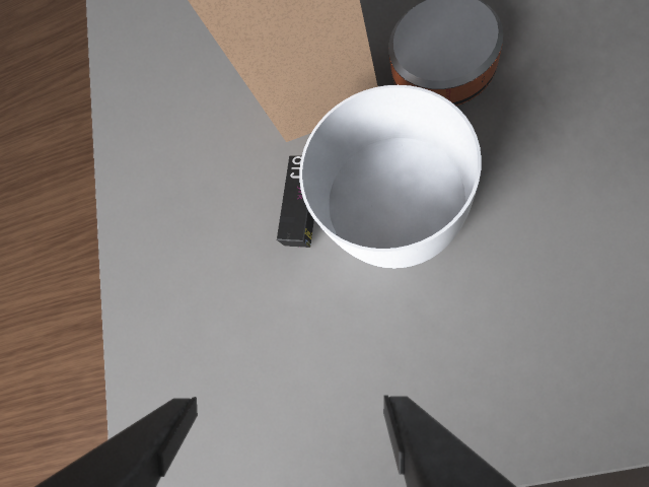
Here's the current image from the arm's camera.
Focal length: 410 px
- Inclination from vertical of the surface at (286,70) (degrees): 0
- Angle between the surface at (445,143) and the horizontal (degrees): 85
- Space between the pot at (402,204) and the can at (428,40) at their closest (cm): 2.6
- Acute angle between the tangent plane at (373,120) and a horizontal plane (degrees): 88
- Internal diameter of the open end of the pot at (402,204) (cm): 11.1
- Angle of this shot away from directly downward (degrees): 21
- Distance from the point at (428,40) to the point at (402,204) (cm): 12.8
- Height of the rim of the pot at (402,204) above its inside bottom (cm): 6.3
